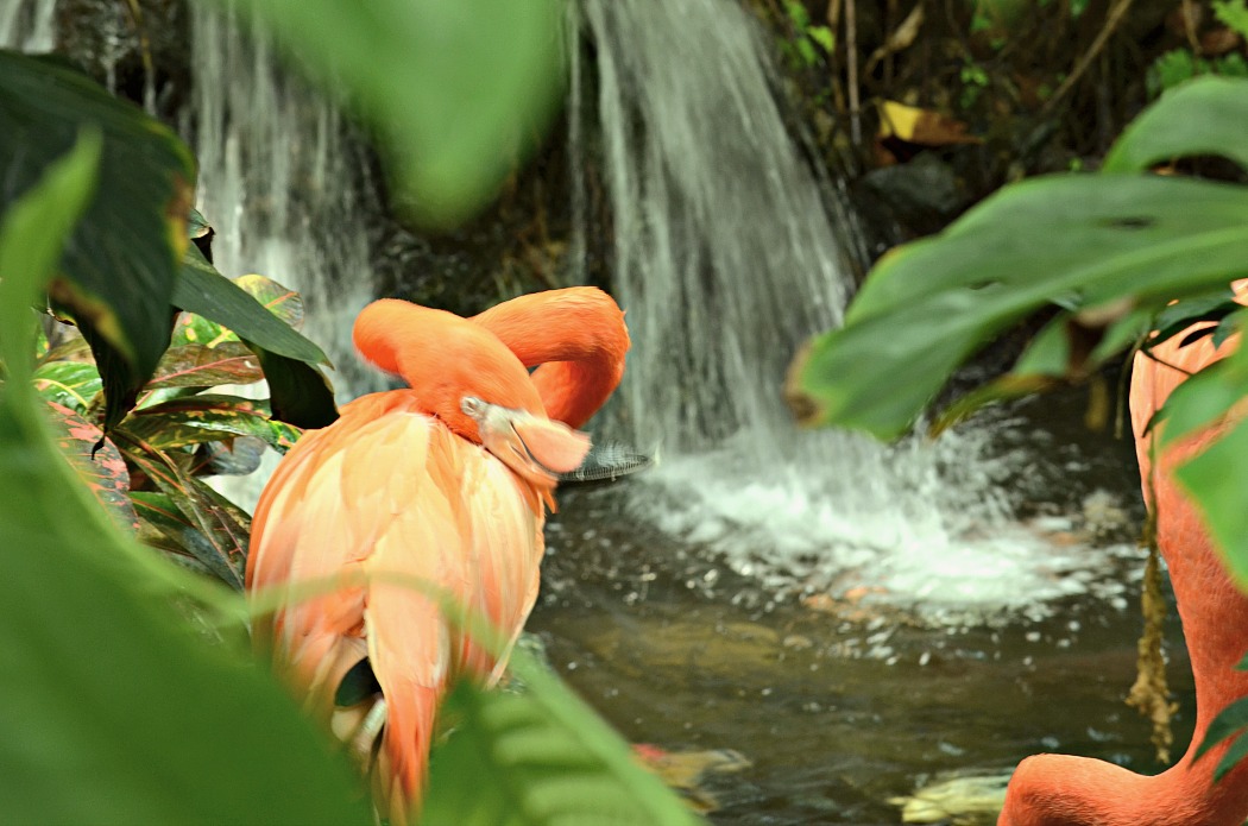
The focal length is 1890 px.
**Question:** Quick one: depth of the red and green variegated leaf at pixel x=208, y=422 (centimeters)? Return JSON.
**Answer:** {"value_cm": 193.9}

